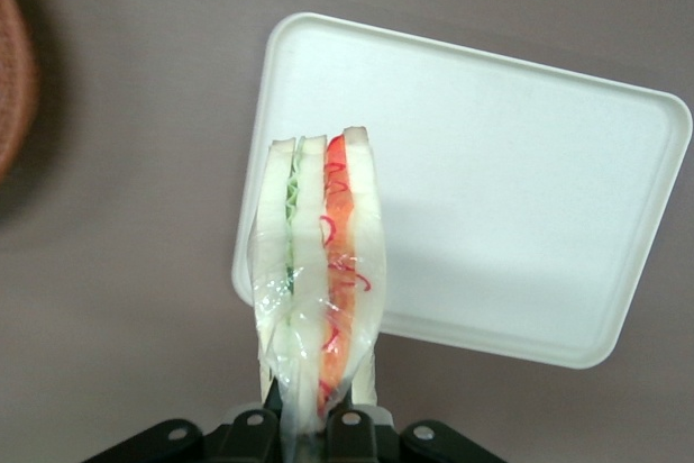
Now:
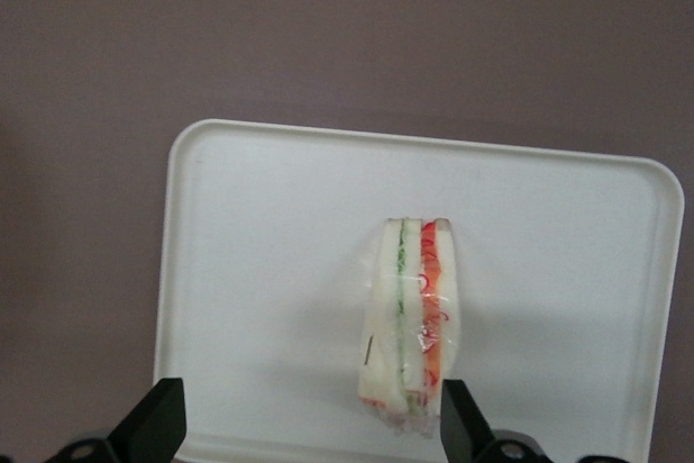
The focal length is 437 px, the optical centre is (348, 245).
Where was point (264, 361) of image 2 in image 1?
hidden
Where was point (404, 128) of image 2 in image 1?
[475, 43]
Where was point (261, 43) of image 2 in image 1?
out of view
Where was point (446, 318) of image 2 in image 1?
moved
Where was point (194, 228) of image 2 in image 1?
[282, 112]
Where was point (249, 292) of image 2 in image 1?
hidden
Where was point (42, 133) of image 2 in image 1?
[145, 7]
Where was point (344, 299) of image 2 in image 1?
[404, 187]
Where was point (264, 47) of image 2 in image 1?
out of view
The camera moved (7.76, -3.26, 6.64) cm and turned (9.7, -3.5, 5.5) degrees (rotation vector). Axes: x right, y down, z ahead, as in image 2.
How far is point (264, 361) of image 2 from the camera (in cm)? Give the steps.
Match in image 1: hidden, so can't triangulate
Depth ≈ 34.2 cm
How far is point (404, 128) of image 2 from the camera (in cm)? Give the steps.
Match in image 1: (475, 43)
Lens distortion: small
With the camera's turn undone = (475, 43) rotated by (-9.7, 3.5, -5.5) degrees = (480, 113)
Disparity in x = 480 - 404 = 76 px
Pixels from centre = 480 - 348 = 132 px
Depth = (focal length * move right - pixels from centre * move ahead) / disparity = (437 * 7.76 - 132 * 6.64) / 76 = (3391.12 - 876.48) / 76 = 2514.64 / 76 = 33.1 cm
